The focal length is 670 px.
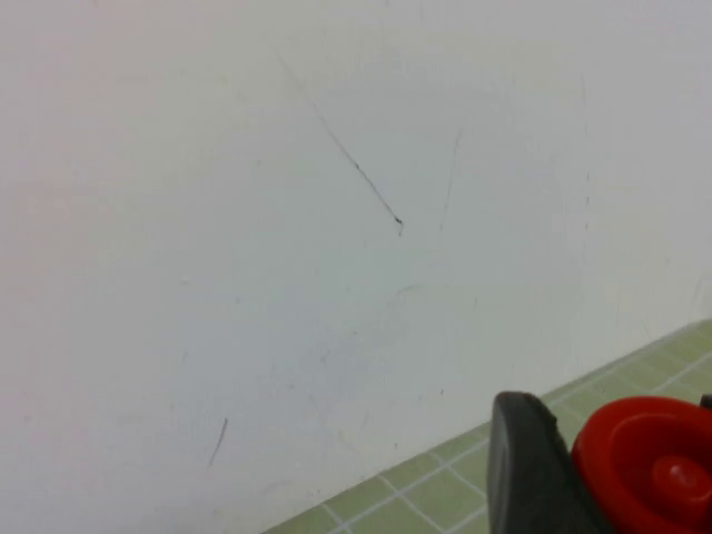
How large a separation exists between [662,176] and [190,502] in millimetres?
441

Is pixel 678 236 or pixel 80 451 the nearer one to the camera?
pixel 80 451

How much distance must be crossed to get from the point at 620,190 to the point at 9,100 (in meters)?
0.43

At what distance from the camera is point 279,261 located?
334mm

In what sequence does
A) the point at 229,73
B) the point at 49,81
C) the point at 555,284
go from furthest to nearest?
the point at 555,284 → the point at 229,73 → the point at 49,81

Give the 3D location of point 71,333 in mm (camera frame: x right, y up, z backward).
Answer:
(-116, -23, -276)

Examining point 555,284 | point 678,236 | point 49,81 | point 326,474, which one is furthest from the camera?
point 678,236

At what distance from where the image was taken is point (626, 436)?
9.9cm

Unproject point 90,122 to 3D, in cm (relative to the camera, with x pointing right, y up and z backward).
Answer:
(-9.8, 5.6, -25.1)

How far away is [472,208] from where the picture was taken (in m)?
0.42

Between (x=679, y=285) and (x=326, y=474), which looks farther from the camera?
(x=679, y=285)

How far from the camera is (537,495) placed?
81mm

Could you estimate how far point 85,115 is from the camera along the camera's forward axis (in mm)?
249

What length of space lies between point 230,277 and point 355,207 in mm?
77

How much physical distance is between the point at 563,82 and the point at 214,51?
246 millimetres

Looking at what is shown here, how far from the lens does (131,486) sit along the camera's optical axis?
0.32 m

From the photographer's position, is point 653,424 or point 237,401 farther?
point 237,401

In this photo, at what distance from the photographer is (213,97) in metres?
0.28

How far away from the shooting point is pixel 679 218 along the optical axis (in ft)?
1.99

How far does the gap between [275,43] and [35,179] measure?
0.369ft

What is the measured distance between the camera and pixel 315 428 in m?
0.39

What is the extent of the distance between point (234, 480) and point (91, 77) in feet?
0.72

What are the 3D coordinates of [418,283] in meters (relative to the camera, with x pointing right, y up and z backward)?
(0.036, -0.005, -0.408)
